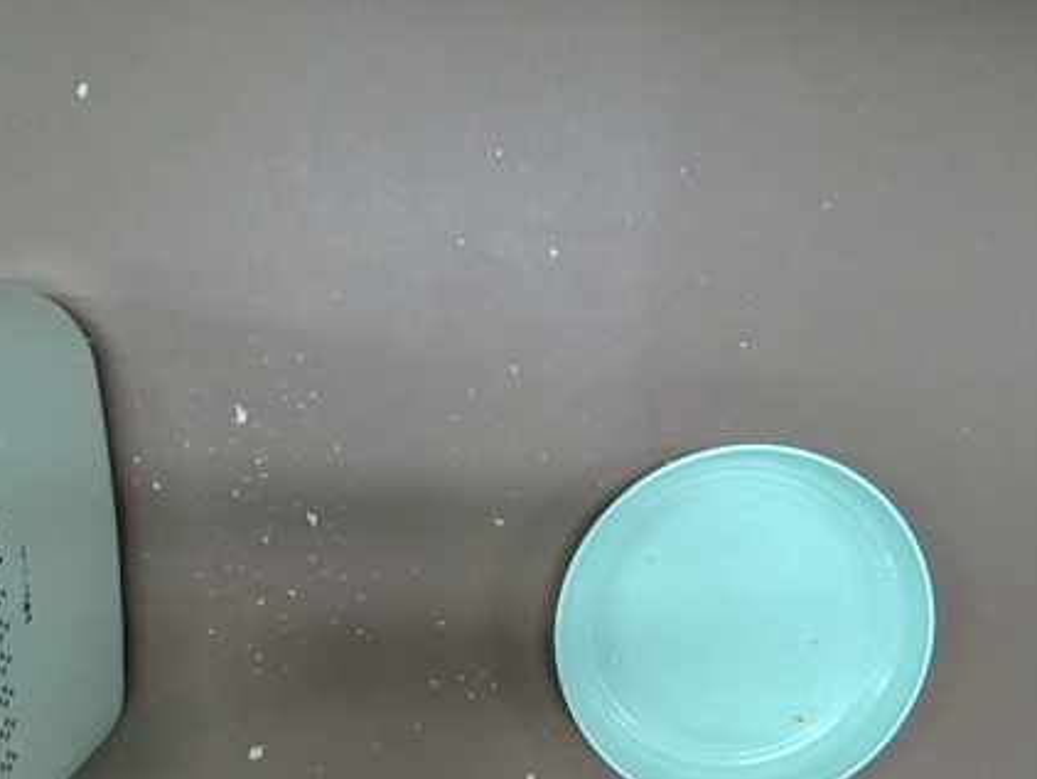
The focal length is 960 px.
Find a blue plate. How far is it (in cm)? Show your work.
Position in the image: (745, 608)
Opposite edges: (610, 763), (878, 495)
Span in the image = sqrt((878 - 610)^2 + (763 - 495)^2) = 379 px
Actual span: about 19.7 cm
Distance from the camera = focal length * actual span / span in the image = 960 * 19.7 / 379 = 49.9 cm
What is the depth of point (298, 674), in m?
0.515
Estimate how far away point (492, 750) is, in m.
0.524
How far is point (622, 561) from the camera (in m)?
0.503
